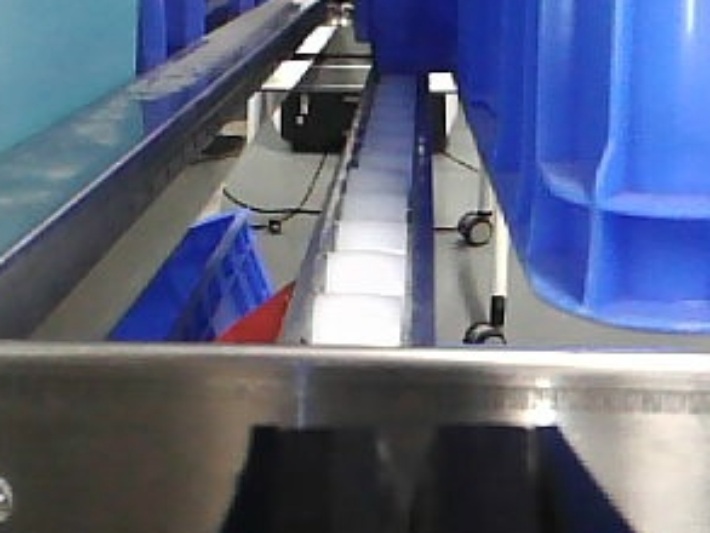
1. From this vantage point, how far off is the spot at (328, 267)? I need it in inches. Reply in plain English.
About 15.0 in from the camera.
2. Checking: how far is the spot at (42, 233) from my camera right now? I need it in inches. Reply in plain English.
12.4 in or so.
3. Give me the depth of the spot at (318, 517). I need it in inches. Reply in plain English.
Depth: 3.7 in.
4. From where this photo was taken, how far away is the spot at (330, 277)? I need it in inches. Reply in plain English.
Estimated at 14.5 in.
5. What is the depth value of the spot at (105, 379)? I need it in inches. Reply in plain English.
I'd estimate 7.9 in.
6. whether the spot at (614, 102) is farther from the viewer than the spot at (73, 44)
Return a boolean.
False
